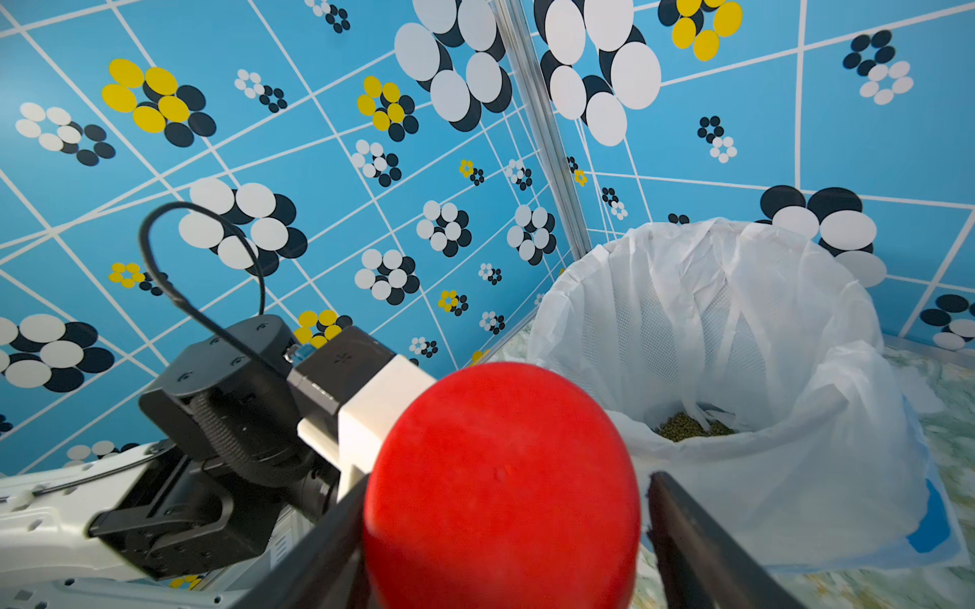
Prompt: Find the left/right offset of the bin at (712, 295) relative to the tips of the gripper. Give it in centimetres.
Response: right 20.9

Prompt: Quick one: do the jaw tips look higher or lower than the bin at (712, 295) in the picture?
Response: lower

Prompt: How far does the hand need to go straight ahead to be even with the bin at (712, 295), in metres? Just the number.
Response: 0.256

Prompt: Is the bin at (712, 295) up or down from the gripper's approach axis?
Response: down

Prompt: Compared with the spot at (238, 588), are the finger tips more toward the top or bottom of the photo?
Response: top

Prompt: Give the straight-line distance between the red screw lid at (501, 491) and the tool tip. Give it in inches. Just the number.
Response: 1.0

